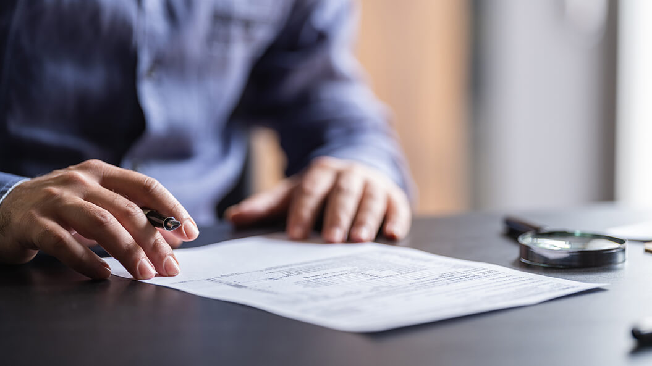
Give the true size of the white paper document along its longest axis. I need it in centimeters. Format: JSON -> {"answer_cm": 33.1}
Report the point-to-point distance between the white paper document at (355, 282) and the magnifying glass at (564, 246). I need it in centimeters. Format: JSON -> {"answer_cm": 17.4}
